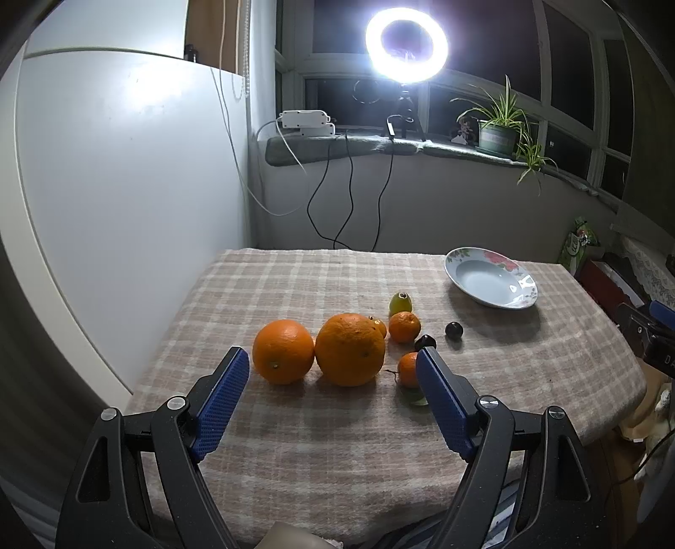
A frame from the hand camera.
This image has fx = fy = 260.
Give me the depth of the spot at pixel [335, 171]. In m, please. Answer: 0.655 m, roughly.
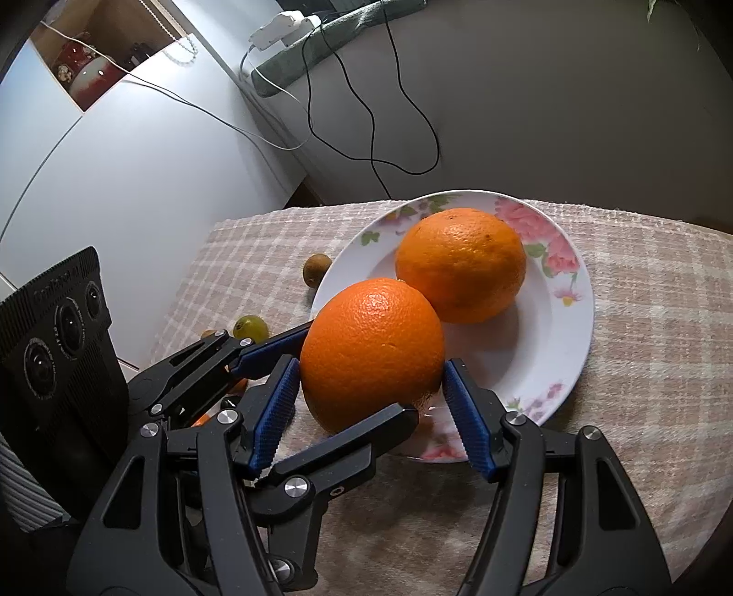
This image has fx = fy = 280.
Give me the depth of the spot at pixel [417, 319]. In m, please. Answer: 0.110 m, roughly.
